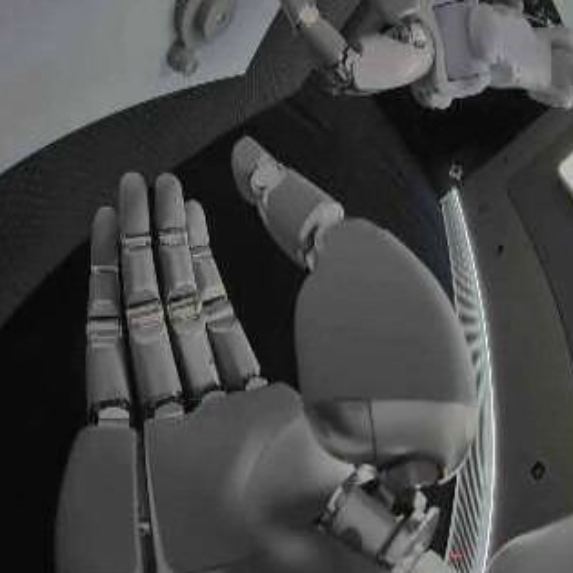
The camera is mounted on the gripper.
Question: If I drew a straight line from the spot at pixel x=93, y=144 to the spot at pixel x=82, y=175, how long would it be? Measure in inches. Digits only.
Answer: 1.1

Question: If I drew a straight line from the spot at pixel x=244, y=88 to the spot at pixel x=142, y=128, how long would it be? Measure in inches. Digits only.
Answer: 8.4

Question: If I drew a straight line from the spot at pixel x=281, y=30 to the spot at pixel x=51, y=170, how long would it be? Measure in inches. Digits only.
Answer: 12.9

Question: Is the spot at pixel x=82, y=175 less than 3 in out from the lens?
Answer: no

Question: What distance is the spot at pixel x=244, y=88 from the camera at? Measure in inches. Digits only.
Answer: 13.2

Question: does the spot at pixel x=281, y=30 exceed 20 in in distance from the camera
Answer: no

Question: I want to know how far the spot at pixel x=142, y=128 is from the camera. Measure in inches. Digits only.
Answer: 7.4

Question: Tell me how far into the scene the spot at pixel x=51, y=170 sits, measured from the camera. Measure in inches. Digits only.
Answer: 4.6

